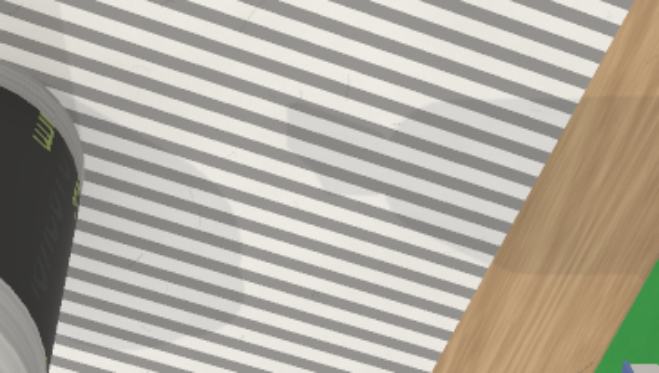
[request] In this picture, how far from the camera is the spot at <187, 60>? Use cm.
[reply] about 32.0 cm
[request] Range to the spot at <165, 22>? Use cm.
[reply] about 31.5 cm
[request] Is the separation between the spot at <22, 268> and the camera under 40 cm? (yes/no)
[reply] yes
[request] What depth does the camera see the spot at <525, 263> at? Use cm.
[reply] about 36.4 cm
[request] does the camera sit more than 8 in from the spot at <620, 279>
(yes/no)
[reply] yes
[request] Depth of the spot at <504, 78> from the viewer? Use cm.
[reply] about 33.2 cm
